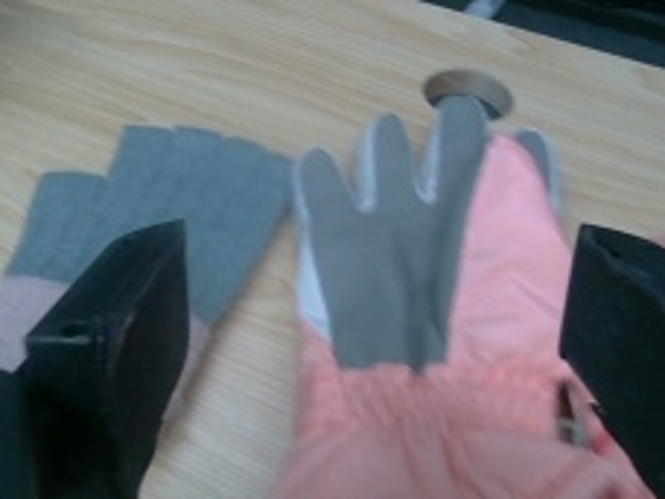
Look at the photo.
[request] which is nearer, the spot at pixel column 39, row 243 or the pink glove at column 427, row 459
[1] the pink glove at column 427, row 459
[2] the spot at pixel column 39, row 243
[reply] [1]
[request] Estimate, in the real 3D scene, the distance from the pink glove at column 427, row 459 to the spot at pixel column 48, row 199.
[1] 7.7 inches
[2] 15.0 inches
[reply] [1]
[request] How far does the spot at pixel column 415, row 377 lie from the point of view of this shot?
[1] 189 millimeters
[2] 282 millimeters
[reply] [1]
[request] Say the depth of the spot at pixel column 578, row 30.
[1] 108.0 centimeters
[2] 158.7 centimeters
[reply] [2]
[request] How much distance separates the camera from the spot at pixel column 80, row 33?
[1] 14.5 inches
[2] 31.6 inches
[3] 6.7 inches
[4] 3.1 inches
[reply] [1]
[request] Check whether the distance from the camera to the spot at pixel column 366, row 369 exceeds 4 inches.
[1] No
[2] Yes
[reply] [2]
